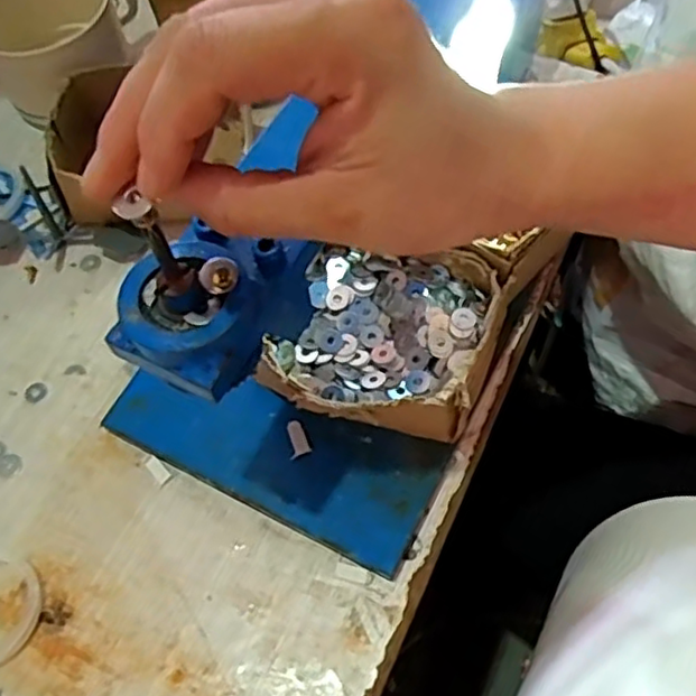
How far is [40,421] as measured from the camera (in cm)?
45.4

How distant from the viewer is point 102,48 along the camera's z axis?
22.18 inches

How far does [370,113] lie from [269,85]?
1.11 inches

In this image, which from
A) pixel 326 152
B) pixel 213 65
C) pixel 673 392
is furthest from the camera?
pixel 673 392

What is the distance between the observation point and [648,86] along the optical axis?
0.864ft

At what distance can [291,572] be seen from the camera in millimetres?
400

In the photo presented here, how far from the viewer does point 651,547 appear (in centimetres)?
39.3

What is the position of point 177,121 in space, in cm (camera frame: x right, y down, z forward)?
(-4.4, -5.9, 18.6)

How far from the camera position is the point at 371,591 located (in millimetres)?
391

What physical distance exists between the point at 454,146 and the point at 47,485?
1.107 feet

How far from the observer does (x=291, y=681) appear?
371mm

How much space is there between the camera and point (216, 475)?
418 millimetres

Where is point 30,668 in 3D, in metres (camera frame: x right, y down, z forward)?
(-0.170, 0.172, 0.382)

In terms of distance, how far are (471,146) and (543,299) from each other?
27.6cm

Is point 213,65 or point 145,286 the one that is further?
point 145,286

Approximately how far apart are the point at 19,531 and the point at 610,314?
19.36 inches

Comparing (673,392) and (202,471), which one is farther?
(673,392)

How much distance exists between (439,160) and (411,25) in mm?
38

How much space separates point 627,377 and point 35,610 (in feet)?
1.67

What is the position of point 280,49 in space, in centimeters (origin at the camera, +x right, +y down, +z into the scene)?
(-1.7, -7.4, 17.9)

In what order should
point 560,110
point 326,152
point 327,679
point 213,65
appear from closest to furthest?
point 213,65, point 326,152, point 560,110, point 327,679

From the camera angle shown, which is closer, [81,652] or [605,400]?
[81,652]

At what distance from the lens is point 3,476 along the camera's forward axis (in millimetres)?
435
